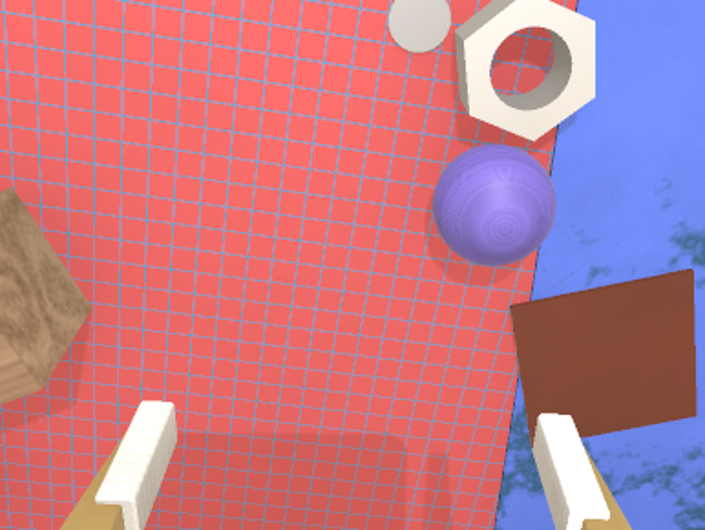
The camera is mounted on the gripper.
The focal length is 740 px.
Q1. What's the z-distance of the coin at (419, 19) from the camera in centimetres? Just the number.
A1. 23.3

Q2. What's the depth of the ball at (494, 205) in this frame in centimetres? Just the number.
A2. 22.2

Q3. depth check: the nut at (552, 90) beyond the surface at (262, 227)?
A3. nope

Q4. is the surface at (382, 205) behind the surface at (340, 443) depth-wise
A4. nope

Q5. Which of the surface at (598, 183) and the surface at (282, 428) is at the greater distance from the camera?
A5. surface at (282, 428)

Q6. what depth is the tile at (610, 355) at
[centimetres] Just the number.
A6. 28.6

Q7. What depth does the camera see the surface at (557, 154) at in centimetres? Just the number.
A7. 25.3

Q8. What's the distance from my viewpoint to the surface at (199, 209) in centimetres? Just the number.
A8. 26.2

